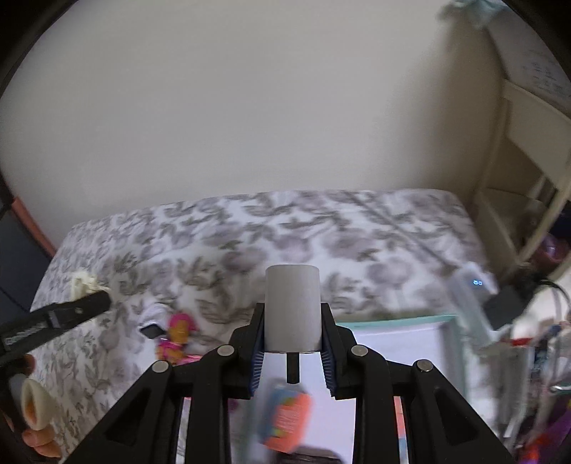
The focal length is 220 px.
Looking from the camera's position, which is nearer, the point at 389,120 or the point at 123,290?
the point at 389,120

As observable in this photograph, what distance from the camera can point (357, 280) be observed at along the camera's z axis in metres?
0.275

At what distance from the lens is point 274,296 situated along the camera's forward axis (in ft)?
0.328

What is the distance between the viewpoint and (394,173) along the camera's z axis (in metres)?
0.371

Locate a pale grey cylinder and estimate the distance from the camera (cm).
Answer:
[293,286], 9.9 cm

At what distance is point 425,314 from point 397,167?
0.902 ft

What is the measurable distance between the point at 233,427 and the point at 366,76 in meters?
0.512

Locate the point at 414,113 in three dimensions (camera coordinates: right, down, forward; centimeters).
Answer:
(21.6, -23.9, 27.9)

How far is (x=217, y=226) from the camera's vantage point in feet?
1.237

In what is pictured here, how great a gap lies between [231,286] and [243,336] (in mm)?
217

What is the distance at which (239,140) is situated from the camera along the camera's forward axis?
355 mm

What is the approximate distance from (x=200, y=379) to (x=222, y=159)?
404 millimetres

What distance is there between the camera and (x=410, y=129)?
302 millimetres

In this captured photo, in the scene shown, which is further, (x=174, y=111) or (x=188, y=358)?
(x=174, y=111)

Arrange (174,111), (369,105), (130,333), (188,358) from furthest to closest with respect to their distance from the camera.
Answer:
(174,111)
(369,105)
(130,333)
(188,358)

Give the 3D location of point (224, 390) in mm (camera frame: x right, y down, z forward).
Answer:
(-22, 47, 61)

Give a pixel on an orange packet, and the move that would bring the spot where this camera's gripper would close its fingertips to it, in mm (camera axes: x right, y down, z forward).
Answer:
(289,418), offset (-1, 123, 37)

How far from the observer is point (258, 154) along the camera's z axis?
372mm

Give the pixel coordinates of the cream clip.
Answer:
(84, 282)

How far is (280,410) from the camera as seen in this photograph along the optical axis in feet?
0.569
